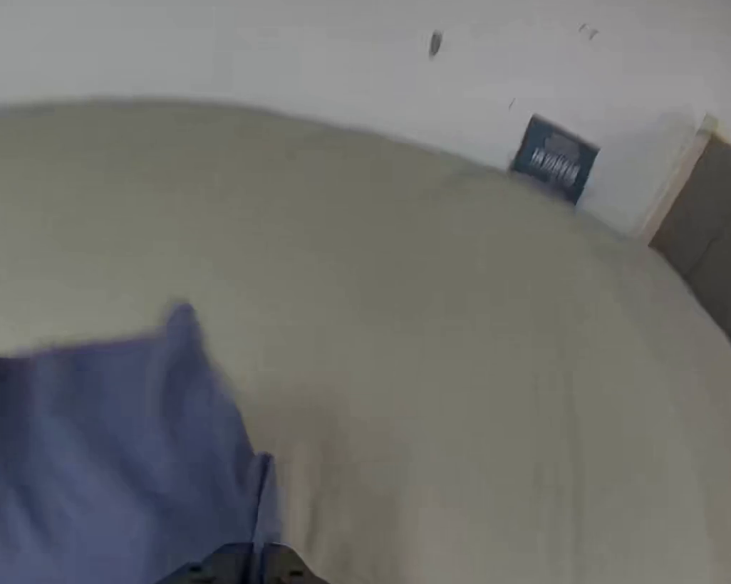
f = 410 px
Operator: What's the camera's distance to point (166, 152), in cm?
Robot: 48.6 cm
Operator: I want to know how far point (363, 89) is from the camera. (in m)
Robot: 0.708 m
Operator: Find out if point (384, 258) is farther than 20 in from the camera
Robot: No
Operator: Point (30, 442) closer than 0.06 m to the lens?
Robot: No
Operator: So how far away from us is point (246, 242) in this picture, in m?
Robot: 0.348 m
